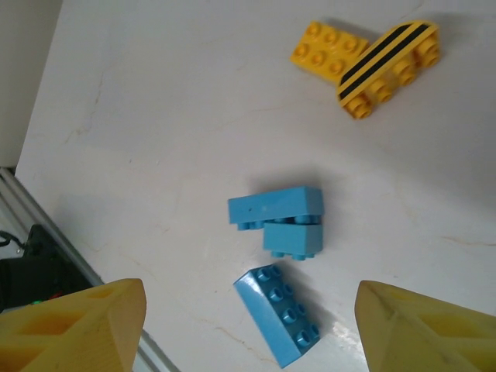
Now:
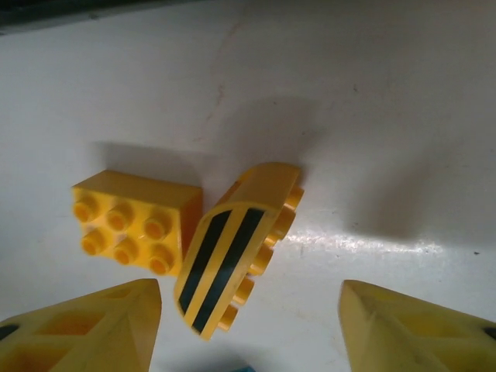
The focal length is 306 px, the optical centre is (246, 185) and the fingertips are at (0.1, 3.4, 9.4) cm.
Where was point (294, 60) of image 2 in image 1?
out of view
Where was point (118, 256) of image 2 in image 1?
[313, 58]
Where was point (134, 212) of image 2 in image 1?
[340, 37]
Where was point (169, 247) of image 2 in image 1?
[347, 61]
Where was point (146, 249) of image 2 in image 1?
[332, 60]
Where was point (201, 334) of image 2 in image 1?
[342, 99]
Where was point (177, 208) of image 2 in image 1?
[366, 40]
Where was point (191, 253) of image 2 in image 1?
[370, 48]
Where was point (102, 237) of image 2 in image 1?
[309, 48]
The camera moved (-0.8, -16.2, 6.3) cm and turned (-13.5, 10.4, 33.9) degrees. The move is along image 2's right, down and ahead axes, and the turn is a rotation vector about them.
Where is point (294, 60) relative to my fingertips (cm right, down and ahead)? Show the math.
In image 1: out of view, so can't triangulate
Estimated depth ≈ 9.3 cm
Right of the camera = (x − centre x) × depth ÷ focal length = (294 − 246) × 9.3 ÷ 306 = 1.5 cm
Down from the camera = (y − centre y) × depth ÷ focal length = (60 − 185) × 9.3 ÷ 306 = -3.8 cm
From the fingertips = (right, down, depth) − fingertips = (1.5, -3.8, 9.3) − (0.1, 3.4, 9.4) = (1.4, -7.2, -0.1) cm
Would the fingertips close on that exact spot? no
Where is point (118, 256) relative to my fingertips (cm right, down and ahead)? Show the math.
In image 1: (313, 58)
Lens distortion: small
Corrected for the turn = (313, 58) rotated by (13.5, -10.4, -33.9) degrees = (148, -36)
Disparity in y = -36 − 256 = -292 px
Pixels from centre = -36 − 185 = -221 px
Depth = (focal length × move down − pixels from centre × move ahead) ÷ disparity = (306 × (-16.2) − (-221) × 6.3) ÷ (-292) = (-4957.2 − (-1392.3)) ÷ (-292) = -3564.9 ÷ (-292) = 12.2 cm
Right of the camera = (x − centre x) × depth ÷ focal length = (118 − 246) × 12.2 ÷ 306 = -5.1 cm
Down from the camera = (y − centre y) × depth ÷ focal length = (256 − 185) × 12.2 ÷ 306 = 2.8 cm
From the fingertips = (right, down, depth) − fingertips = (-5.1, 2.8, 12.2) − (0.1, 3.4, 9.4) = (-5.2, -0.6, 2.8) cm
Would the fingertips close on that exact spot? no
